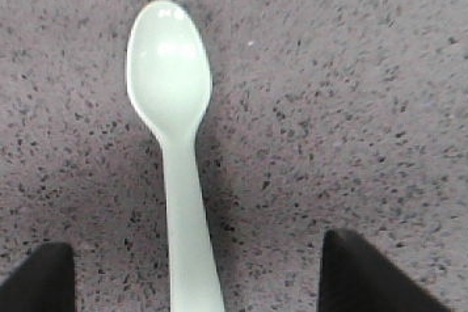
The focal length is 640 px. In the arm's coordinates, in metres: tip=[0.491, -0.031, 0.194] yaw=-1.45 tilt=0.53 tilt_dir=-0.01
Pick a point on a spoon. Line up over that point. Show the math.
Spoon: pixel (167, 66)
Spot straight below the gripper: (161, 241)
Offset right in the image ≈ 0.000 m
Offset up in the image ≈ 0.068 m
Image right, in the arm's axes = (cos(yaw), sin(yaw)) = (cos(-1.45), sin(-1.45)) = (0.121, -0.993)
Image up, in the arm's axes = (-sin(yaw), cos(yaw)) = (0.993, 0.121)
Move = offset right × image right + offset up × image up = 0.000 × (0.121, -0.993) + 0.068 × (0.993, 0.121) = (0.068, 0.008) m
Target = tip + move = (0.491, -0.031) + (0.068, 0.008) = (0.559, -0.023) m
Distance to move = √(0.068² + 0.008²) = 0.068 m
Lined up already (within 0.02 m)? 0.068 ≥ 0.02, so no
